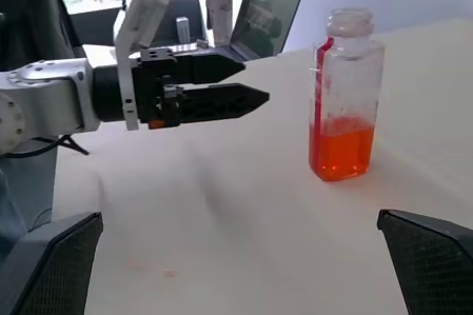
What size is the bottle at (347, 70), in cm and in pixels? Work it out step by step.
Actual size ≈ 15.7 cm
Edge pixels: (339, 179), (353, 8)
Size in pixels = √((353 - 339)² + (179 - 8)²) = 172 px
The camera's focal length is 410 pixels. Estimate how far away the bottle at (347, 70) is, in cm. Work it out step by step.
Distance = focal length × actual size / size in pixels = 410 × 15.7 / 172 = 37.4 cm
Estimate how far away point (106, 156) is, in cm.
50.3
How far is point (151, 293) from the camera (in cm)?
31.6
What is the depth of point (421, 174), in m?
0.405
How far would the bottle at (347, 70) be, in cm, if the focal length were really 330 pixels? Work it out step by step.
Distance = focal length × actual size / size in pixels = 330 × 15.7 / 172 = 30.1 cm
